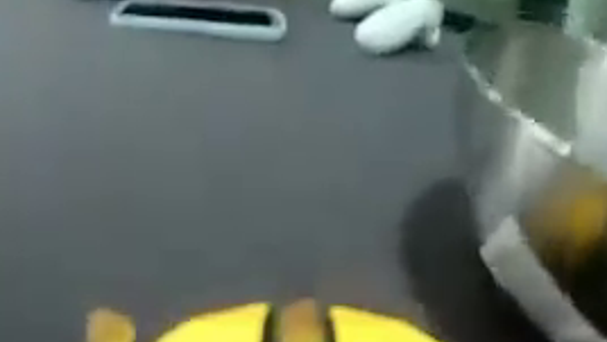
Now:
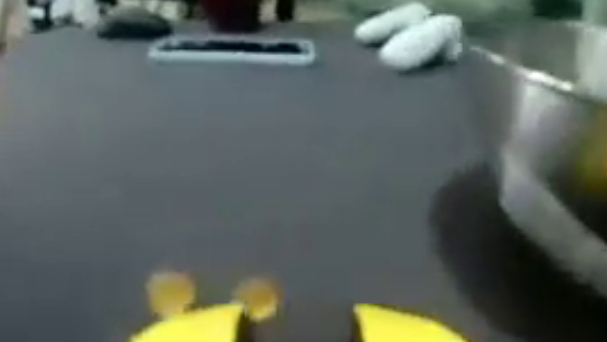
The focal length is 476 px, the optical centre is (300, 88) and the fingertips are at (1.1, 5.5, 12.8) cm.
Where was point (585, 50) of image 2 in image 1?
[587, 81]
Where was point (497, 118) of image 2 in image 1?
[483, 157]
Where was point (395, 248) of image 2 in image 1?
[358, 250]
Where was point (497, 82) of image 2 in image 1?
[489, 115]
